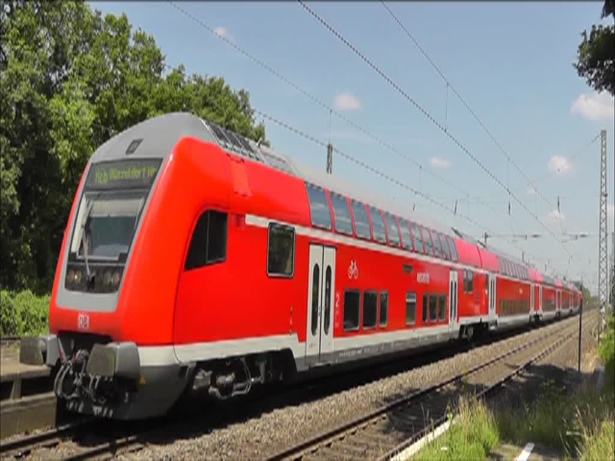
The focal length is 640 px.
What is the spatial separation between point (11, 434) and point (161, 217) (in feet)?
12.3

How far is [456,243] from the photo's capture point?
20.9 m

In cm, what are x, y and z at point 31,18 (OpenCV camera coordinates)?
(-962, -740, 2217)

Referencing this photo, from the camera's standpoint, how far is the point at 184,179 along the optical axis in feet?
27.1

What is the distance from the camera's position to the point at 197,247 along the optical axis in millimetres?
8344

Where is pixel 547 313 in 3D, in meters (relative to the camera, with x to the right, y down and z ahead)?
(16.65, 5.77, 44.12)

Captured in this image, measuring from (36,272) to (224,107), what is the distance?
14684 millimetres

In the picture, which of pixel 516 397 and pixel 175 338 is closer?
pixel 175 338

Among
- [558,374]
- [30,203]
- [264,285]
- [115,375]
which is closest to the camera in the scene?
[115,375]

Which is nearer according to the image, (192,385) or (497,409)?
(192,385)

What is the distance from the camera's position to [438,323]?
710 inches

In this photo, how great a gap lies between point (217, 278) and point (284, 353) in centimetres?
238

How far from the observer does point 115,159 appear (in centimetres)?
886

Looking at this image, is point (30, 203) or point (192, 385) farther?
point (30, 203)

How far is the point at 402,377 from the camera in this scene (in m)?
14.7

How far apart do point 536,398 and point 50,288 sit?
717 inches

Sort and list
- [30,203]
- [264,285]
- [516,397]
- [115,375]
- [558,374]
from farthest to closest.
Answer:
[30,203]
[558,374]
[516,397]
[264,285]
[115,375]

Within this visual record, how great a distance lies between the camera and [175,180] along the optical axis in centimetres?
819

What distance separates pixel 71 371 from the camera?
8.12 metres

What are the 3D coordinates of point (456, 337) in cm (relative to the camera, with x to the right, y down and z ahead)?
(465, 335, 1989)

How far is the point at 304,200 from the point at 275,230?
1.29 metres

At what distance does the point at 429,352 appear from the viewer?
68.7ft

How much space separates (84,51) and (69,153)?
22.7 ft
